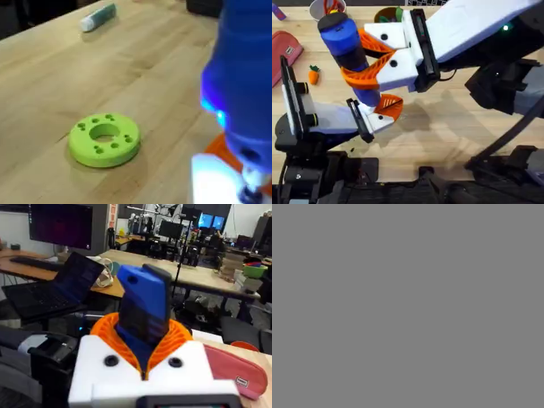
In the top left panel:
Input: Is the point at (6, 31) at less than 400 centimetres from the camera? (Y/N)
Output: Y
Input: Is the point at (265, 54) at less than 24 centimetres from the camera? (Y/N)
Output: Y
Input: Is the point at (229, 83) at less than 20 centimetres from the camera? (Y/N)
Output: Y
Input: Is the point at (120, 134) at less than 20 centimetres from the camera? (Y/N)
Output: N
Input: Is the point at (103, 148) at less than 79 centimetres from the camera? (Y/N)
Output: Y
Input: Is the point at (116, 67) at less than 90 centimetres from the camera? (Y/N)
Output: Y
